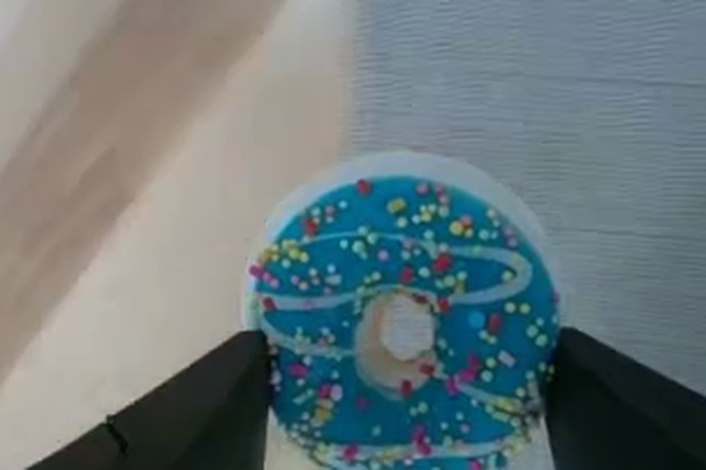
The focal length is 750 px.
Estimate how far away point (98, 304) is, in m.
0.178
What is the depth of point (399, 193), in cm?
9.8
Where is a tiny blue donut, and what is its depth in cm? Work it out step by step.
Pixel: (401, 299)
Endpoints: (248, 324), (559, 324)
Apparent size = 559 − 248 = 311 px
Physical size ≈ 4.2 cm
Distance from the camera = focal length × physical size / apparent size = 750 × 4.2 / 311 = 10.1 cm
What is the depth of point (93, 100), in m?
0.161
